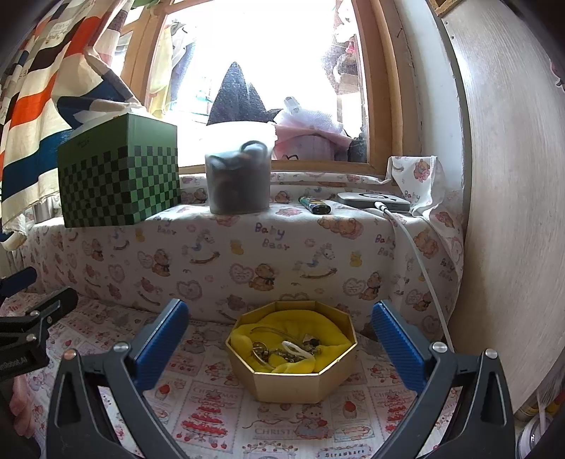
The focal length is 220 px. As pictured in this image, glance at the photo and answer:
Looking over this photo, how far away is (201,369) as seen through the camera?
0.183 meters

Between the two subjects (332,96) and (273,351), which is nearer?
(273,351)

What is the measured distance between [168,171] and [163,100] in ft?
1.565

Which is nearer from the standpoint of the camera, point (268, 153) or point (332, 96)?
point (268, 153)

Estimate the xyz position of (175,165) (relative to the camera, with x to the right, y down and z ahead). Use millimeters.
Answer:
(-165, -114, 297)

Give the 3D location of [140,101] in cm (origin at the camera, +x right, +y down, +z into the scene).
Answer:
(-30.4, -29.7, 32.4)

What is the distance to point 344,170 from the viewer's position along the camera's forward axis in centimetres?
34.9

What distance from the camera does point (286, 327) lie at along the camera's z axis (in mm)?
228

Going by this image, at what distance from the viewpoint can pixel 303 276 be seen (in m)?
0.235

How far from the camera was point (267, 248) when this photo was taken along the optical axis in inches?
8.80

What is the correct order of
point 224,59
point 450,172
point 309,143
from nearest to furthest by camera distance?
point 450,172 → point 309,143 → point 224,59

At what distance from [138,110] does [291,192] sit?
0.248 metres

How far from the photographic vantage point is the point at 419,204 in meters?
0.249

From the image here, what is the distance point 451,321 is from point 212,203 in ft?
1.142

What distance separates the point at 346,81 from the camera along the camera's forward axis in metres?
1.085

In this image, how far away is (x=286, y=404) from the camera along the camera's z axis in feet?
0.472

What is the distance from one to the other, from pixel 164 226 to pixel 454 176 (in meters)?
0.381
